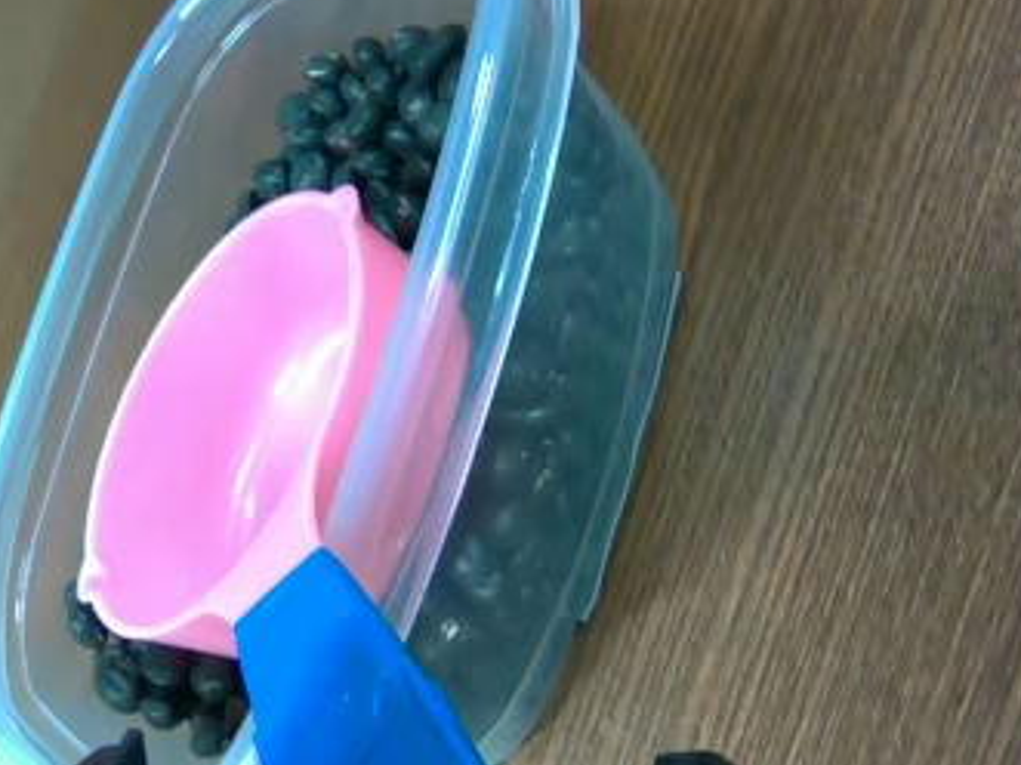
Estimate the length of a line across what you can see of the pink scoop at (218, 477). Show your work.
Physical size ≈ 7.1 cm
Opposite edges: (166, 642), (308, 196)
Apparent size = √((308 - 166)² + (642 - 196)²) = 468 px
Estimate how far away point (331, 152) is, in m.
0.200
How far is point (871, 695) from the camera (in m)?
0.144
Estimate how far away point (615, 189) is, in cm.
16.2
